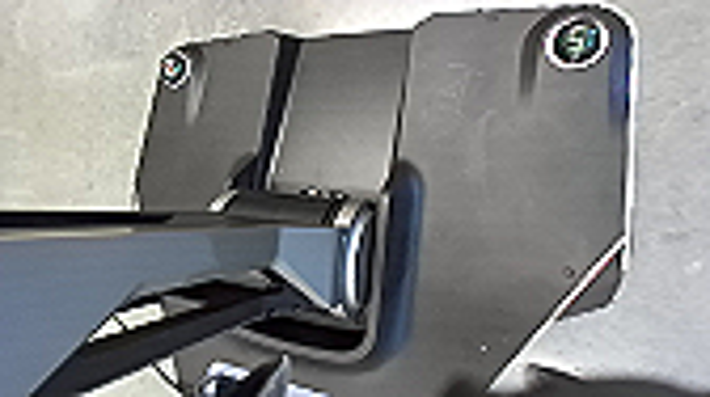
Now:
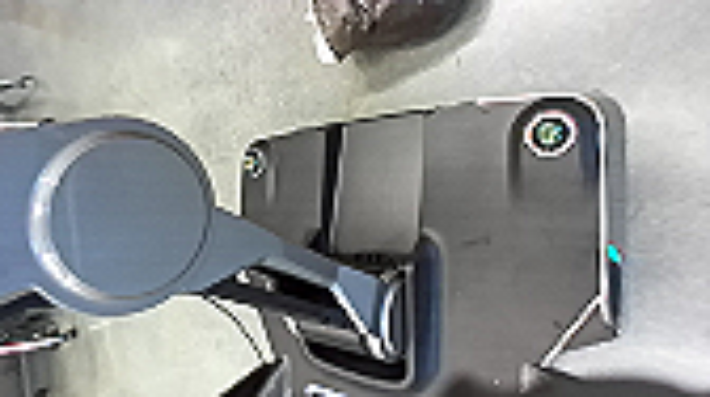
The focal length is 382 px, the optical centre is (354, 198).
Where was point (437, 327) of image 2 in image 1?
[411, 276]
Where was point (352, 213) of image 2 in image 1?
[303, 142]
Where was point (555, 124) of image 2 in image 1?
[587, 26]
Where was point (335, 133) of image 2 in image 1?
[292, 43]
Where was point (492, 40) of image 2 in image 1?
out of view
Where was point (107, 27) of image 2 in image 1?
out of view
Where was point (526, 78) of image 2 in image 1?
hidden
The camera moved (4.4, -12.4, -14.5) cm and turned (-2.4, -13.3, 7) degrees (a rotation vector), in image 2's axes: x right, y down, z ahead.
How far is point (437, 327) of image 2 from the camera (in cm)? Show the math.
Match in image 1: (411, 276)
Lens distortion: small
With the camera's turn undone = (411, 276) rotated by (2.4, 13.3, -7) degrees = (515, 251)
Disparity in x = 515 - 437 = 78 px
Pixels from centre = 515 - 354 = 161 px
Depth = (focal length * move right - pixels from centre * move ahead) / disparity = (382 * 4.4 - 161 * (-14.5)) / 78 = (1680.8 - (-2334.5)) / 78 = 4015.3 / 78 = 51.5 cm
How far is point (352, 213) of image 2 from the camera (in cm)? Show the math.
Match in image 1: (303, 142)
Lens distortion: small
With the camera's turn undone = (303, 142) rotated by (2.4, 13.3, -7) degrees = (384, 127)
Disparity in y = 127 - 213 = -86 px
Pixels from centre = 127 - 198 = -71 px
Depth = (focal length * move down - pixels from centre * move ahead) / disparity = (382 * (-12.4) - (-71) * (-14.5)) / (-86) = (-4736.8 - 1029.5) / (-86) = -5766.3 / (-86) = 67.0 cm
